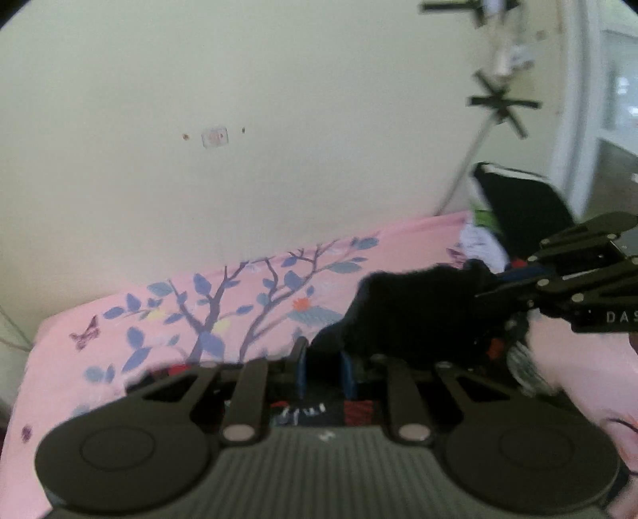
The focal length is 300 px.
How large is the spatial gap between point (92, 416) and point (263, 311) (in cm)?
32.3

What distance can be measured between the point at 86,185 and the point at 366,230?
51.2 cm

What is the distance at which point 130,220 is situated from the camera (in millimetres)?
417

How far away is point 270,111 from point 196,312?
318 millimetres

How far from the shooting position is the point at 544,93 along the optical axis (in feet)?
1.567

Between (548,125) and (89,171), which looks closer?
(89,171)

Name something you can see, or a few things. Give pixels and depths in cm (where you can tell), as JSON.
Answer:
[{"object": "pink floral bedsheet", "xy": [159, 315], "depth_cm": 37.2}, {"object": "small dark garment", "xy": [414, 307]}, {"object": "plain wall", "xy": [239, 100], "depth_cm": 37.8}]

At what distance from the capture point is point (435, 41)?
0.390 metres

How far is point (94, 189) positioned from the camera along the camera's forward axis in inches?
14.29

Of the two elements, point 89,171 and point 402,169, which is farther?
point 402,169

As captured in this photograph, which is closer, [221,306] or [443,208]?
[221,306]

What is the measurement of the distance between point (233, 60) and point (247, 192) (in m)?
0.222

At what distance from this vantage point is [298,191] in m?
0.494

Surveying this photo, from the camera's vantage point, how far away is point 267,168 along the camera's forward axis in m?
0.455

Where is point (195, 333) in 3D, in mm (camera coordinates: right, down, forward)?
(-163, 75, 341)

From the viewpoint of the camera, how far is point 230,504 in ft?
0.117

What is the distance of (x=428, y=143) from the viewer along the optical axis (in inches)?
20.13

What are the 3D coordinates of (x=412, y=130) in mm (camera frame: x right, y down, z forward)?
(164, -267, 490)
